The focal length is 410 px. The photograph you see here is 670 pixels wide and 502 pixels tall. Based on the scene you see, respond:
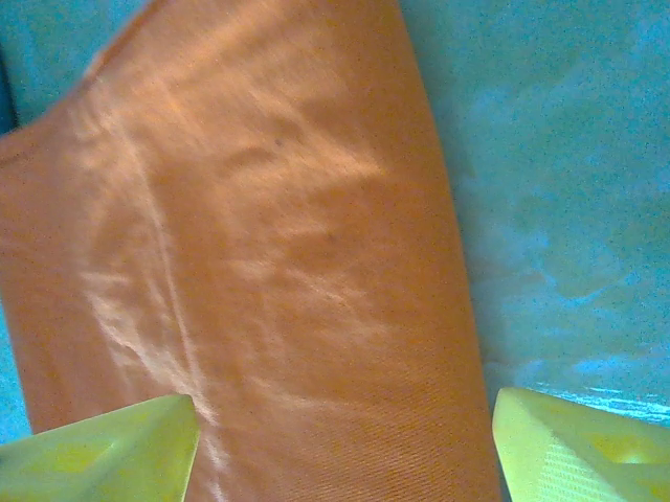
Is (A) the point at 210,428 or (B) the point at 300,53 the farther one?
(A) the point at 210,428

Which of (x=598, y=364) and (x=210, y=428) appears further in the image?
(x=210, y=428)

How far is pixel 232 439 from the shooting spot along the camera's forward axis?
19.9 cm

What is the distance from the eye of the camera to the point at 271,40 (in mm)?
147

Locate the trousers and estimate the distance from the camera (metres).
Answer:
(262, 272), 0.179 metres

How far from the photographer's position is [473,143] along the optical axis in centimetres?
14.0

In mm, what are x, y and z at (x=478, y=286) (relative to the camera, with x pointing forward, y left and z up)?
(151, -52, -13)

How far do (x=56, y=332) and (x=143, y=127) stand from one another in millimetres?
185

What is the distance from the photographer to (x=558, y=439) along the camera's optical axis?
0.221 ft

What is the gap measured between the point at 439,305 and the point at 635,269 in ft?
0.198

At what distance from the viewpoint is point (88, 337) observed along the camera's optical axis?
27.1cm

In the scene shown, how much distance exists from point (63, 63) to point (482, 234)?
0.280 m

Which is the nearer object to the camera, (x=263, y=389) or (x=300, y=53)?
(x=300, y=53)

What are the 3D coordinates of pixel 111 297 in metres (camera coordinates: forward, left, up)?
(0.248, 0.139, -0.028)

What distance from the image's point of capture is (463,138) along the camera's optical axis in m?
0.142

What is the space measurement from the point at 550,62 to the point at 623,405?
114 mm

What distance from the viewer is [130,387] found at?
0.253 metres

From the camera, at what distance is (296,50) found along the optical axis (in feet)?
0.474
